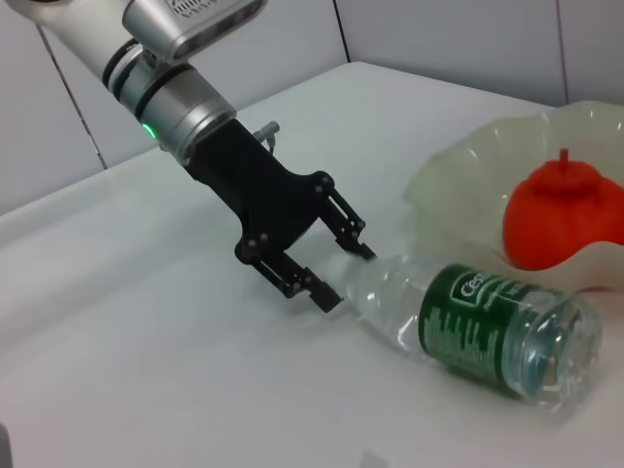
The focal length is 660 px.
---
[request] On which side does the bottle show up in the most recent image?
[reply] Right
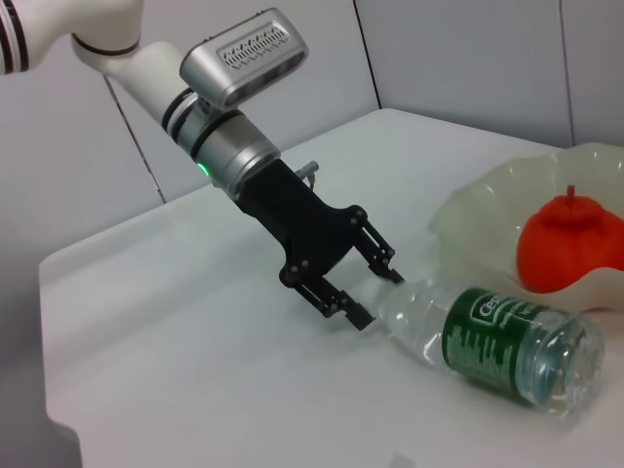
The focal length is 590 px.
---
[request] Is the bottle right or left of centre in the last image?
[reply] Right
